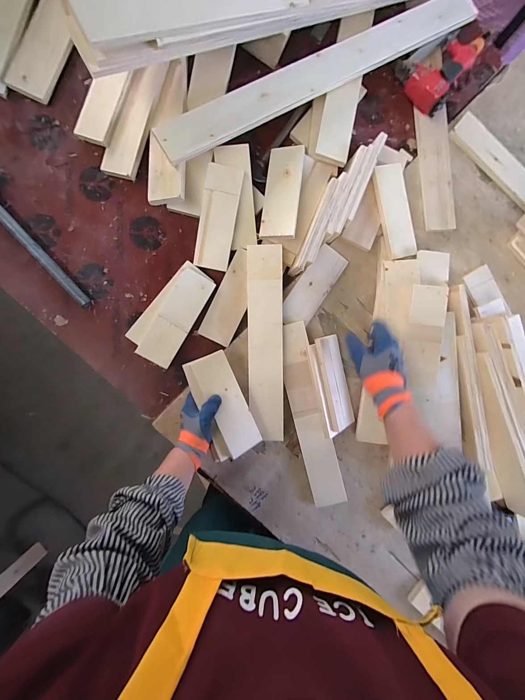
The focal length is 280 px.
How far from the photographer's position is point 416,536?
36.2 cm

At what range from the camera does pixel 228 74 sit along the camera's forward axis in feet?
1.80

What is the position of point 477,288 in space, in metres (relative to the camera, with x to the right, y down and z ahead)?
(0.518, -0.148, 0.669)

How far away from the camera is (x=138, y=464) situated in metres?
1.15

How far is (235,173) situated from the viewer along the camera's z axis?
549mm

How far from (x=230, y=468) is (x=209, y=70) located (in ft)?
2.63

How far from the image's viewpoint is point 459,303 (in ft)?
1.95

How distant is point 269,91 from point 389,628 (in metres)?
0.80

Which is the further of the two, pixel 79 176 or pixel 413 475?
pixel 79 176

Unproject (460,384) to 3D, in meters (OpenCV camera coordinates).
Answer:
(0.434, 0.075, 0.608)

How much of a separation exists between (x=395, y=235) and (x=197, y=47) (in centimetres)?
49.2

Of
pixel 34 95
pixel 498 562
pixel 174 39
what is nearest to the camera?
pixel 498 562

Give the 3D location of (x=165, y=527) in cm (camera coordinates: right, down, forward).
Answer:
(-13.8, 25.3, 39.6)

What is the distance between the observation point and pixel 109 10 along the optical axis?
0.38 meters

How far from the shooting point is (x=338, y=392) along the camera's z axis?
0.59 metres

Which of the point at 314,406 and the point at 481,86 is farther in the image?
the point at 481,86

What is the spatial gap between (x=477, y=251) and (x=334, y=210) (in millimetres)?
398

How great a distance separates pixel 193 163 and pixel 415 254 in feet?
1.67

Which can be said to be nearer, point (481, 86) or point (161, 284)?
point (161, 284)

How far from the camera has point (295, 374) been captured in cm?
58.8

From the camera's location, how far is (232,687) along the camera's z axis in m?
0.18

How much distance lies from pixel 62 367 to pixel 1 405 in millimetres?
268

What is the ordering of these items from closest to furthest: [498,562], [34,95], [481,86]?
1. [498,562]
2. [34,95]
3. [481,86]
